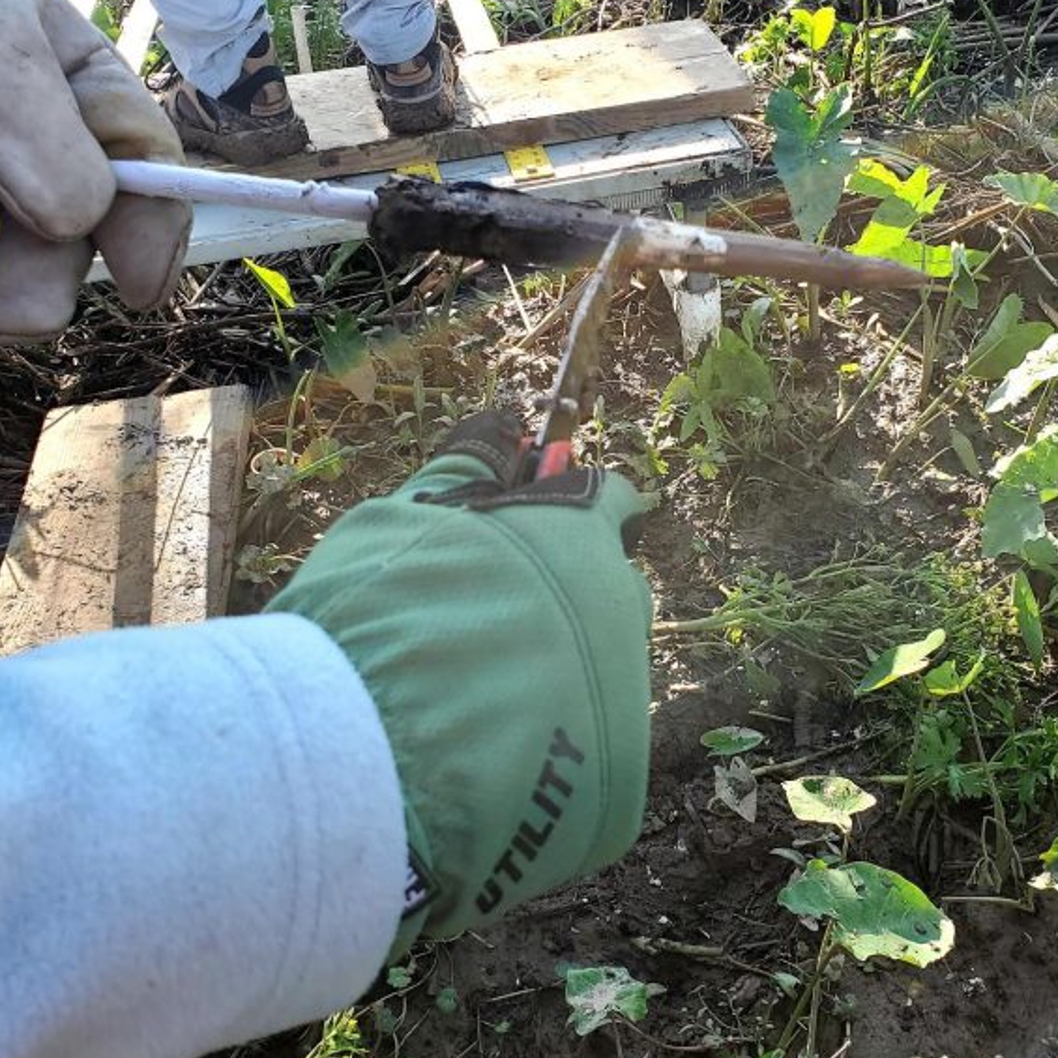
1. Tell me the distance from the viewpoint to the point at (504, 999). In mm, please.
About 985 mm.
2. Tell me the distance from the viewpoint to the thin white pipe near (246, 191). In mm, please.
About 853 mm.
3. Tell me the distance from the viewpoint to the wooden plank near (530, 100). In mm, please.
About 1643 mm.
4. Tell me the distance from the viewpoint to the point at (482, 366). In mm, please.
About 1440 mm.
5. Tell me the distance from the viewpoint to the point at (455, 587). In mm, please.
About 660 mm.
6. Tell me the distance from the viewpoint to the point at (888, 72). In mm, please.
About 1741 mm.
